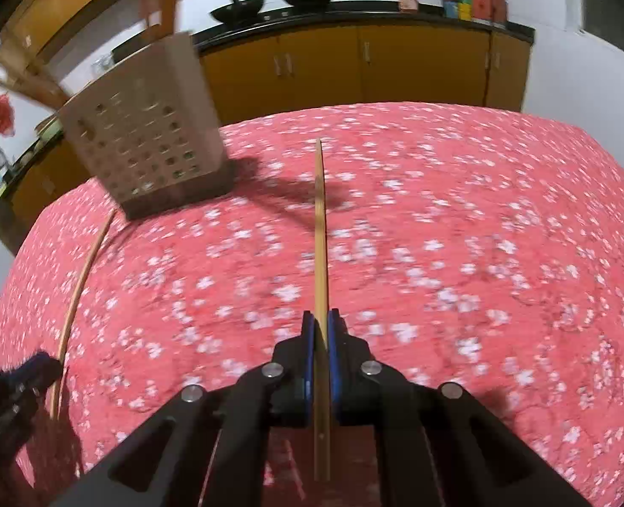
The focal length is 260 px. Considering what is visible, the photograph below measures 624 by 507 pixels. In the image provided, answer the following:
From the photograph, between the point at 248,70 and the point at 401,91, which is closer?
the point at 248,70

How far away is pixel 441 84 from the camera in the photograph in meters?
1.10

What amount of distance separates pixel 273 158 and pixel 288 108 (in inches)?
45.78

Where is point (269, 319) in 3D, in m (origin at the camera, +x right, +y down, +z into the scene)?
(-0.023, 0.036, 0.137)

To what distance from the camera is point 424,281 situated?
13.6cm

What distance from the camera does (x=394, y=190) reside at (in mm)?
187

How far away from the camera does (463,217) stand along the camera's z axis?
161mm

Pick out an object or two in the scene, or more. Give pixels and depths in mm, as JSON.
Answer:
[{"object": "distant cabinets", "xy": [364, 67], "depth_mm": 1042}]

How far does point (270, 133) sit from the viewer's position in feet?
0.91

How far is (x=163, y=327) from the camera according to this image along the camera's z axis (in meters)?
0.14

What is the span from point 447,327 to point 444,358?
17 millimetres

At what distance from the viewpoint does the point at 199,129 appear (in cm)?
17.0

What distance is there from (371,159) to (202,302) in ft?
0.59

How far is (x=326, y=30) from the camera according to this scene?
0.88 metres

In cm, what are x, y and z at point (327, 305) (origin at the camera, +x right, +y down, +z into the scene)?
(0.8, 2.7, 13.4)

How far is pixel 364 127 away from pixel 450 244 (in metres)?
0.17

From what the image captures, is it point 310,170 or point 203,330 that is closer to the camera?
point 203,330

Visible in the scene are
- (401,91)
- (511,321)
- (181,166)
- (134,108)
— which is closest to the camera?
(511,321)
